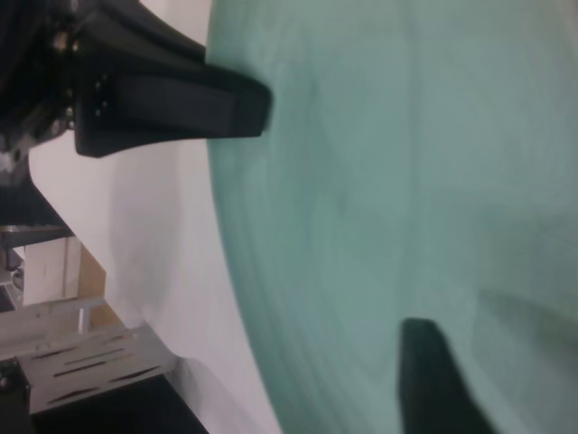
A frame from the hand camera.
proximity winner the surface at (199, 362) vs the surface at (60, 325): the surface at (199, 362)
camera-to-surface at (254, 364) distance: 0.4 meters
the surface at (103, 299) range from camera: 1.5 meters
est. distance the surface at (79, 363) to the surface at (199, 362): 0.9 meters
far object the surface at (38, 414) vs the surface at (54, 255): the surface at (54, 255)
depth at the surface at (79, 363): 1.2 meters
